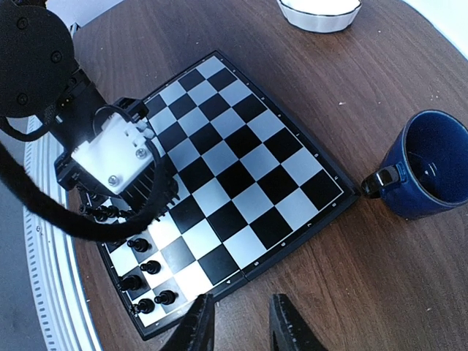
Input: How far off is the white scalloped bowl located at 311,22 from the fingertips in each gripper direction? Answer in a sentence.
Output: 10.6 cm right, 16.8 cm up and 31.1 cm forward to get there.
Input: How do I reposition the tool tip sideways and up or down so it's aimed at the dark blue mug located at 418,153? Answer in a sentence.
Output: Move 19.7 cm right and 1.7 cm up.
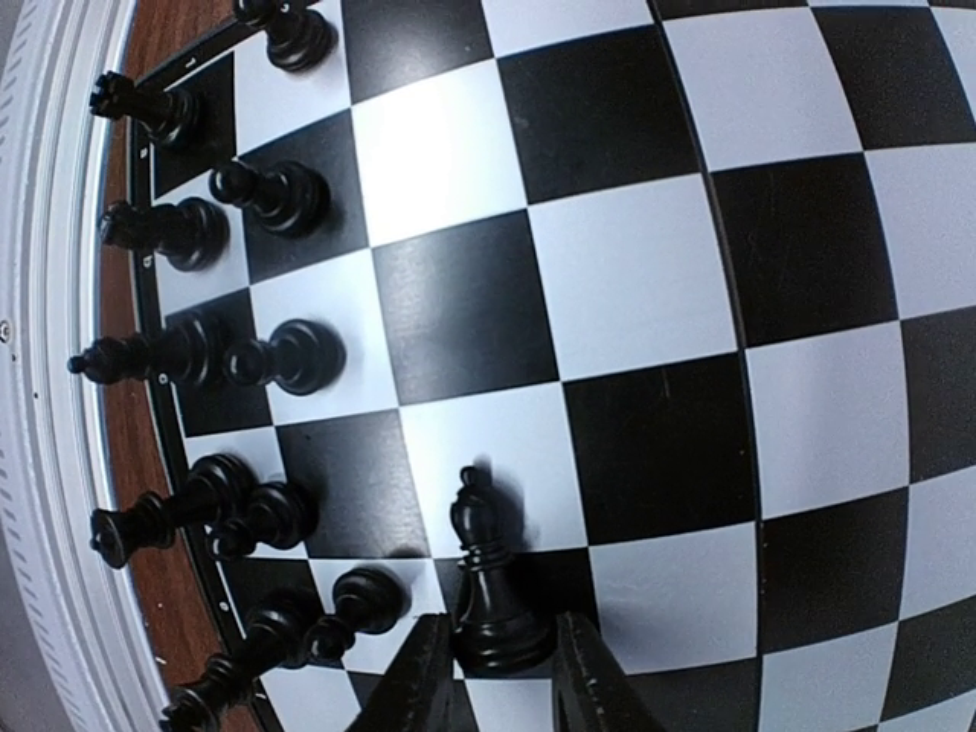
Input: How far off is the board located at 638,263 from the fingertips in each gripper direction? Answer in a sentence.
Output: 2.3 cm right, 6.8 cm up and 2.3 cm forward to get there.
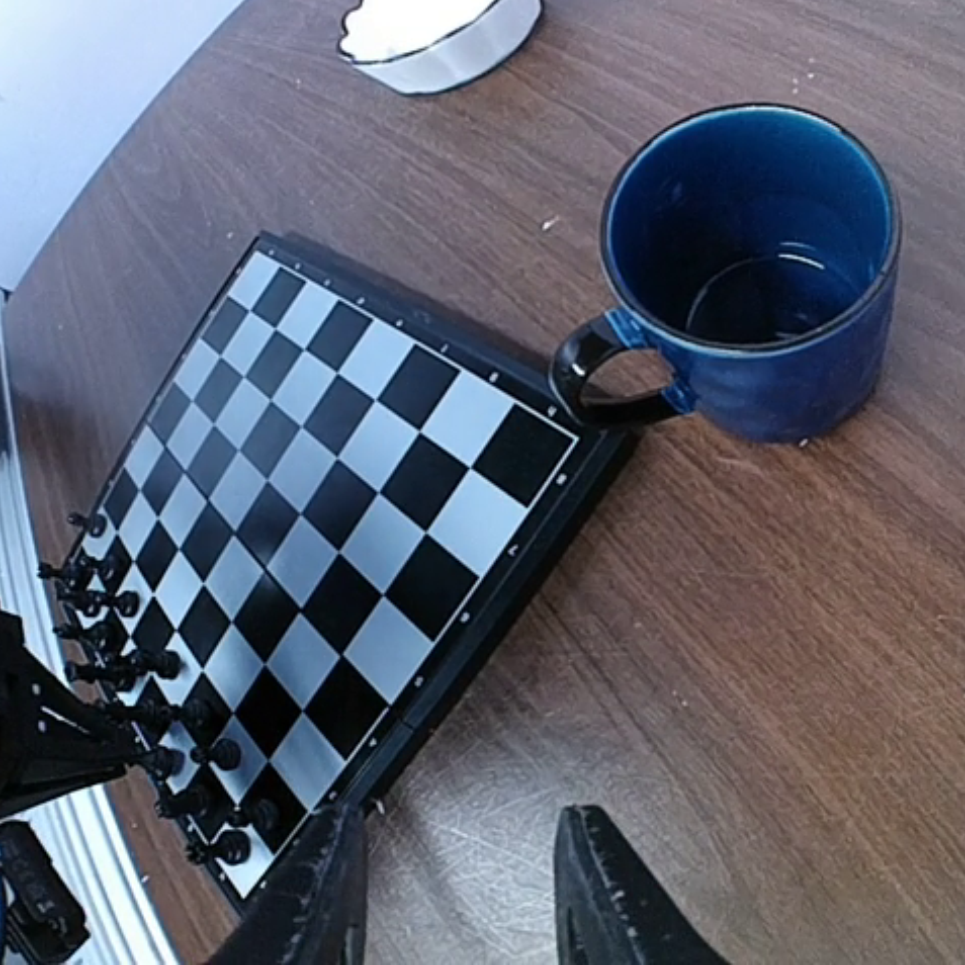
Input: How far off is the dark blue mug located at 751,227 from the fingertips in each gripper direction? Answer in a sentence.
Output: 10.8 cm right, 8.0 cm up and 17.9 cm forward to get there.
